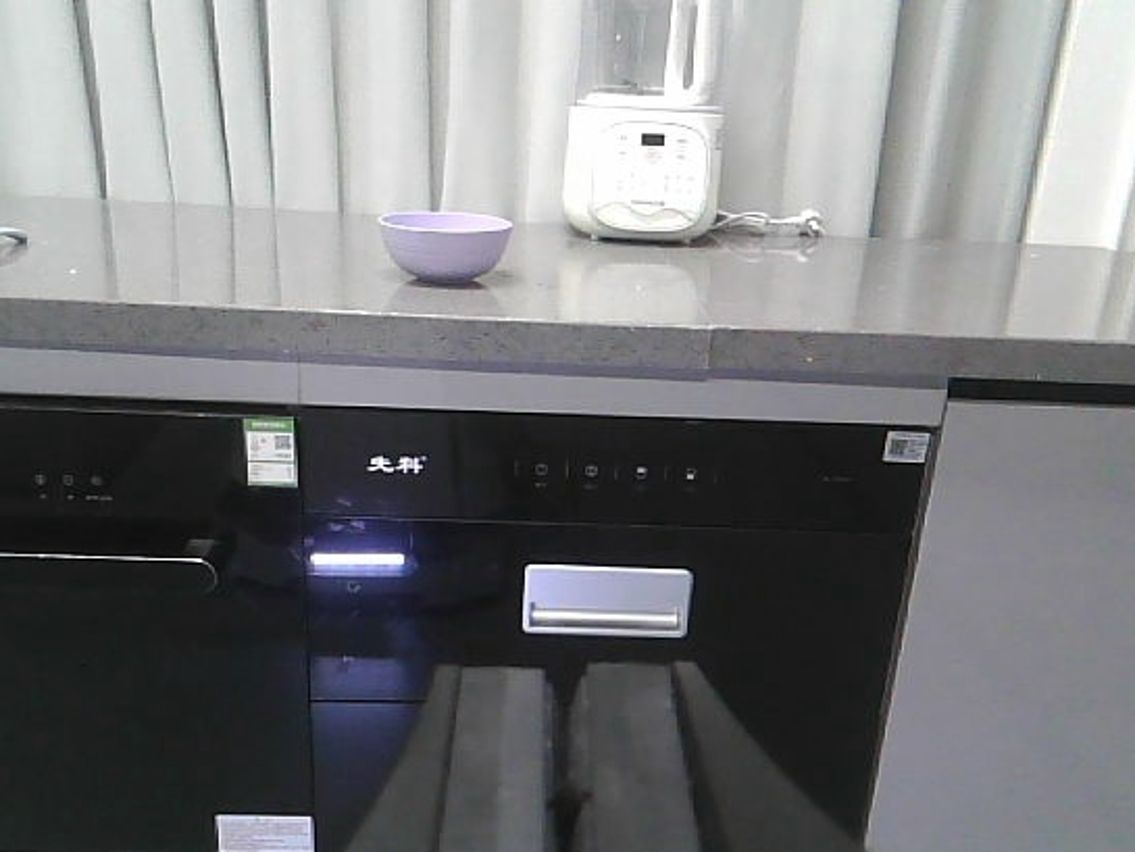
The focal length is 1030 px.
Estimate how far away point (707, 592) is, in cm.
101.4
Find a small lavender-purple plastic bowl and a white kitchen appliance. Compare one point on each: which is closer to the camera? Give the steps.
Small lavender-purple plastic bowl: at (446, 248), depth ≈ 98.9 cm
White kitchen appliance: at (644, 119), depth ≈ 127.6 cm
Depths: 98.9 < 127.6
Closer to the camera: small lavender-purple plastic bowl
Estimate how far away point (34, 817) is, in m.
1.073
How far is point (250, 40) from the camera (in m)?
1.410
